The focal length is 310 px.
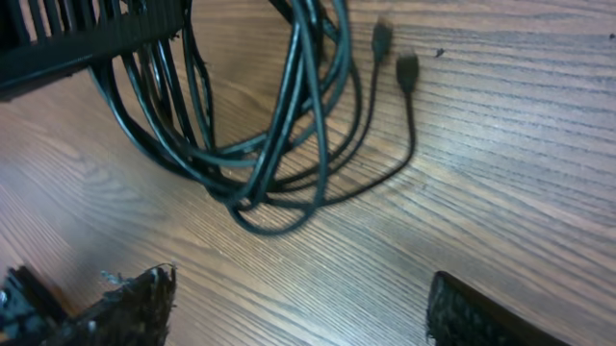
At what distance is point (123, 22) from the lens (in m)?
0.117

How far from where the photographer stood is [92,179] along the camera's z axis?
0.408 m

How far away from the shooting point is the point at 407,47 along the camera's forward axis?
0.245 meters

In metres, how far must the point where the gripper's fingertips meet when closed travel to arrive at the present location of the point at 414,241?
0.166

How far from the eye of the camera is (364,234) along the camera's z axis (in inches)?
9.97

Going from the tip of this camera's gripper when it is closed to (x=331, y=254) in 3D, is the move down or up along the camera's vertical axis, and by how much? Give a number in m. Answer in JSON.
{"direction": "down", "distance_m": 0.035}

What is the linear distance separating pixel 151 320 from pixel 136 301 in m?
0.011

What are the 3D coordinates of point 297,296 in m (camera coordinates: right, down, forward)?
(-0.007, 0.111, 0.276)

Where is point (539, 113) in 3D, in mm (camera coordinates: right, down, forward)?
(157, -38, 207)

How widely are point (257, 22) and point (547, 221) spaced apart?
292mm

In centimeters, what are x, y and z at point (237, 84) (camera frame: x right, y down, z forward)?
(-6.8, -8.8, 31.4)

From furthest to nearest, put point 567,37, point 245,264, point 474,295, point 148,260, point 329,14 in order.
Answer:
point 148,260, point 245,264, point 329,14, point 567,37, point 474,295

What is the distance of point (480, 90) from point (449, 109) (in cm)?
2.4

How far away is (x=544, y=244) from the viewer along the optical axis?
7.97 inches

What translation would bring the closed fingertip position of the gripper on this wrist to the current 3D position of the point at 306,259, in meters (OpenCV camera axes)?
(0.001, 0.042, 0.179)

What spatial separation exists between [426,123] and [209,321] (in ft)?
0.920

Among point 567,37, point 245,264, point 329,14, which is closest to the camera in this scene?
point 567,37

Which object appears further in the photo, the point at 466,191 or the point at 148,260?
the point at 148,260

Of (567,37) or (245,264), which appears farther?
(245,264)

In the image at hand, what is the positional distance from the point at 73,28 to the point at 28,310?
1.551 feet

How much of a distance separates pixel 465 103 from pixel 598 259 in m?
0.127

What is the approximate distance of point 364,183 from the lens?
10.04 inches

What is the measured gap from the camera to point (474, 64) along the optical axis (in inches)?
8.82

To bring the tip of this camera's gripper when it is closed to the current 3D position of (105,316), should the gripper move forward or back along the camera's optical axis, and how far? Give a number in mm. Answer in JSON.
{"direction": "back", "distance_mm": 33}

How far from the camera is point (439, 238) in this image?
229 mm

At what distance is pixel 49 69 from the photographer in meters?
0.104
